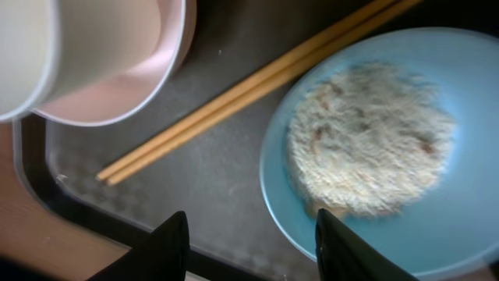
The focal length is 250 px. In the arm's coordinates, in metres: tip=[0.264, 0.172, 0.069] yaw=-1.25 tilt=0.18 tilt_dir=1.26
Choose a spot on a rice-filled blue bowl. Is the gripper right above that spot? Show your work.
Rice-filled blue bowl: pixel (472, 204)
Spot straight below the gripper: (264, 156)
Offset right in the picture ≈ 0.124 m
Offset up in the picture ≈ -0.020 m
Picture right, in the arm's axes = (cos(yaw), sin(yaw)) = (cos(-1.25), sin(-1.25)) = (0.315, -0.949)
Picture up, in the arm's axes = (-sin(yaw), cos(yaw)) = (0.949, 0.315)
Move = offset right × picture right + offset up × picture up = 0.124 × (0.315, -0.949) + (-0.020) × (0.949, 0.315) = (0.020, -0.124) m
Goal = tip + move = (0.264, 0.172) + (0.020, -0.124) = (0.284, 0.048) m
Distance to move = √(0.020² + (-0.124)²) = 0.126 m
Lined up (within 0.02 m)? 0.126 ≥ 0.02, so no
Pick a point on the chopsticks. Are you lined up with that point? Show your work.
Chopsticks: pixel (249, 86)
Spot straight below the gripper: (264, 156)
Offset right in the picture ≈ -0.010 m
Offset up in the picture ≈ 0.045 m
Picture right, in the arm's axes = (cos(yaw), sin(yaw)) = (cos(-1.25), sin(-1.25)) = (0.315, -0.949)
Picture up, in the arm's axes = (-sin(yaw), cos(yaw)) = (0.949, 0.315)
Move = offset right × picture right + offset up × picture up = -0.010 × (0.315, -0.949) + 0.045 × (0.949, 0.315) = (0.040, 0.024) m
Goal = tip + move = (0.264, 0.172) + (0.040, 0.024) = (0.304, 0.196) m
Distance to move = √(0.040² + 0.024²) = 0.047 m
Lined up (within 0.02 m)? 0.047 ≥ 0.02, so no
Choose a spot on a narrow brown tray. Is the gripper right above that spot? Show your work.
Narrow brown tray: pixel (203, 179)
Spot straight below the gripper: (264, 156)
Offset right in the picture ≈ -0.044 m
Offset up in the picture ≈ -0.025 m
Picture right, in the arm's axes = (cos(yaw), sin(yaw)) = (cos(-1.25), sin(-1.25)) = (0.315, -0.949)
Picture up, in the arm's axes = (-sin(yaw), cos(yaw)) = (0.949, 0.315)
Move = offset right × picture right + offset up × picture up = -0.044 × (0.315, -0.949) + (-0.025) × (0.949, 0.315) = (-0.038, 0.034) m
Goal = tip + move = (0.264, 0.172) + (-0.038, 0.034) = (0.226, 0.206) m
Distance to move = √((-0.038)² + 0.034²) = 0.051 m
Lined up (within 0.02 m)? 0.051 ≥ 0.02, so no
